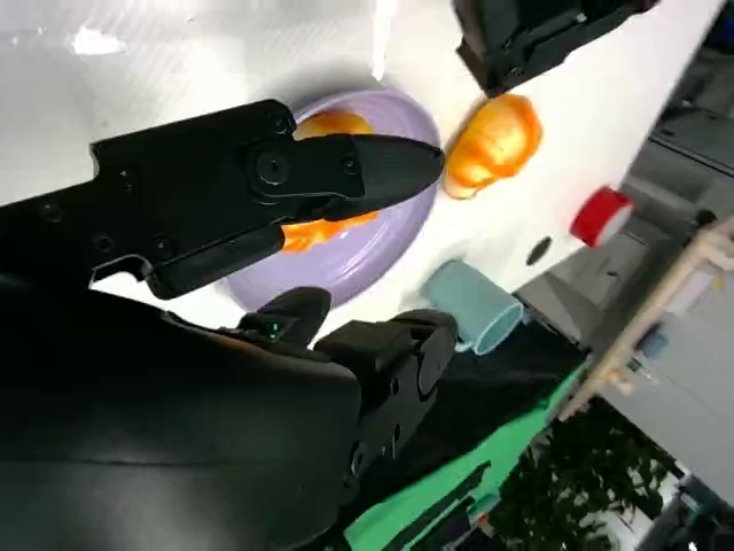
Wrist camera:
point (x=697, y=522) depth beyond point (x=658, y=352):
2.3 meters
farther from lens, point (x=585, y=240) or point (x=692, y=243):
point (x=692, y=243)
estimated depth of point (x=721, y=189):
1.6 meters
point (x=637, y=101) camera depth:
0.6 meters
